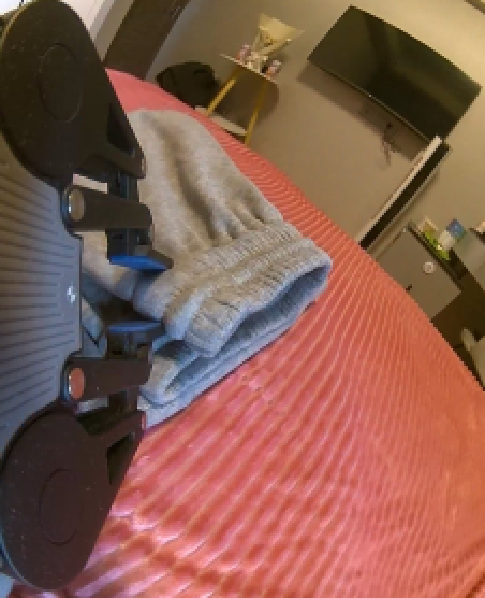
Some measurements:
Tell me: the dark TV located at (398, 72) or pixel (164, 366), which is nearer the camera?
pixel (164, 366)

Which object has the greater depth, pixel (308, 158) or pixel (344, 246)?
pixel (308, 158)

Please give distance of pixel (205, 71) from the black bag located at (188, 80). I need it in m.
0.17 m

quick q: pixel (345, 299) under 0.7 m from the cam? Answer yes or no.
yes

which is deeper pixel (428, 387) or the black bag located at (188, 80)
the black bag located at (188, 80)

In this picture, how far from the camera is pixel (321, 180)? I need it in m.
1.84 m

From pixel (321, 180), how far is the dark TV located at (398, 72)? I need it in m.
0.93 m

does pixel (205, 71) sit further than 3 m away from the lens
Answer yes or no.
no

